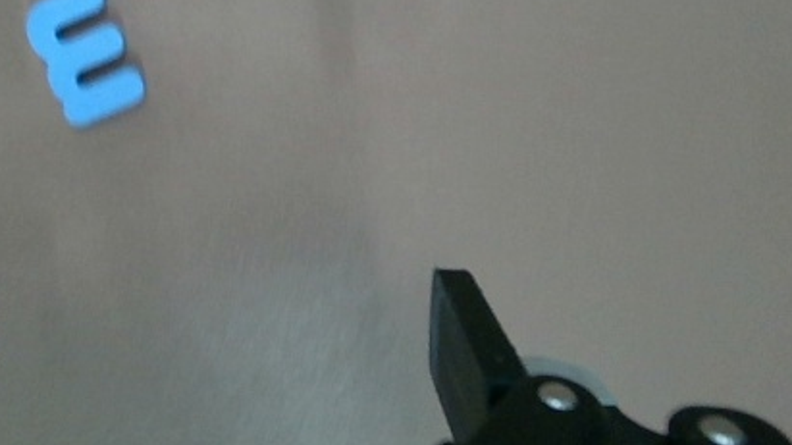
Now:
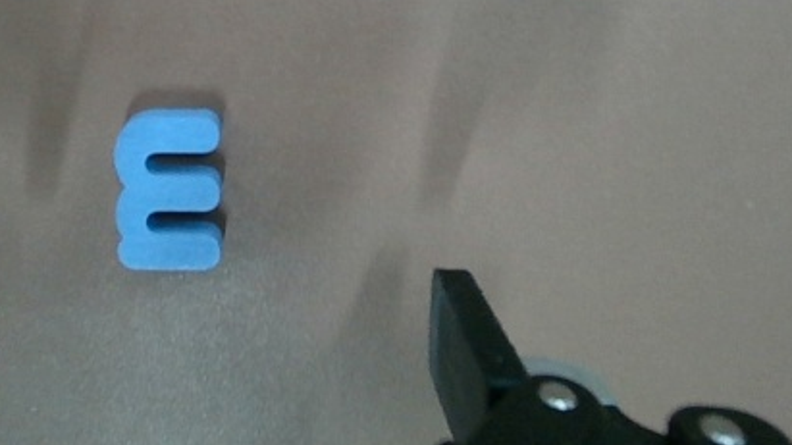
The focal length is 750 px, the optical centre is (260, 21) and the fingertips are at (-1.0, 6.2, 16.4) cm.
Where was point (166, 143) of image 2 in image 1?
[68, 14]
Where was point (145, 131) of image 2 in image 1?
[49, 11]
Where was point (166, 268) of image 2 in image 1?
[106, 115]
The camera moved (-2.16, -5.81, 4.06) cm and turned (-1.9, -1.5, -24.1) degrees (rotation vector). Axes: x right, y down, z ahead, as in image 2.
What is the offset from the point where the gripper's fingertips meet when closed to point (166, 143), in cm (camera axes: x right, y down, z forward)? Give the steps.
In image 1: (68, 14)
Lens distortion: small
Corrected for the turn = (68, 14) rotated by (1.9, 1.5, 24.1) degrees = (112, -84)
Parallax in y = -84 - 143 = -227 px
Pixels from centre = -84 - 21 = -105 px
Depth = (focal length * move down - pixels from centre * move ahead) / parallax = (750 * (-5.81) - (-105) * 4.06) / (-227) = (-4357.5 - (-426.3)) / (-227) = -3931.2 / (-227) = 17.3 cm
Right of the camera = (x - centre x) * depth / focal length = (166 - 260) * 17.3 / 750 = -2.2 cm
Down from the camera = (y - centre y) * depth / focal length = (143 - 21) * 17.3 / 750 = 2.8 cm
From the fingertips = (right, down, depth) - fingertips = (-2.2, 2.8, 17.3) - (-1.0, 6.2, 16.4) = (-1.2, -3.4, 0.9) cm
Between the fingers? no
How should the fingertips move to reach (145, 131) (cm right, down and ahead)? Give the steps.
In image 1: (49, 11)
Lens distortion: small
Corrected for the turn = (49, 11) rotated by (1.9, 1.5, 24.1) degrees = (96, -94)
Parallax in y = -94 - 131 = -225 px
Pixels from centre = -94 - 21 = -115 px
Depth = (focal length * move down - pixels from centre * move ahead) / parallax = (750 * (-5.81) - (-115) * 4.06) / (-225) = (-4357.5 - (-466.9)) / (-225) = -3890.6 / (-225) = 17.3 cm
Right of the camera = (x - centre x) * depth / focal length = (145 - 260) * 17.3 / 750 = -2.7 cm
Down from the camera = (y - centre y) * depth / focal length = (131 - 21) * 17.3 / 750 = 2.5 cm
From the fingertips = (right, down, depth) - fingertips = (-2.7, 2.5, 17.3) - (-1.0, 6.2, 16.4) = (-1.7, -3.7, 0.9) cm
Between the fingers? no
